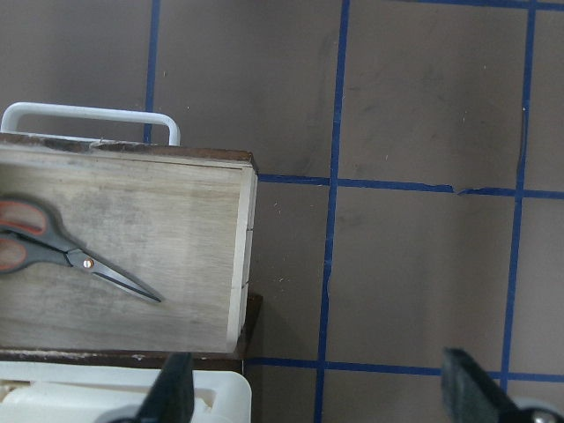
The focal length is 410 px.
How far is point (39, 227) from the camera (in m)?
0.41
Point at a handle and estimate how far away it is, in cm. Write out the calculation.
Location: (24, 218)
Edge pixels: (33, 239), (43, 209)
Span in the image = √((43 − 33)² + (239 − 209)²) = 32 px
Actual span ≈ 3.1 cm
Depth = focal length × actual span / span in the image = 410 × 3.1 / 32 = 39.7 cm
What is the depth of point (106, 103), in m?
0.53
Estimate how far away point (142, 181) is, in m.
0.41
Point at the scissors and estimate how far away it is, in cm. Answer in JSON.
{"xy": [32, 238], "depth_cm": 41.0}
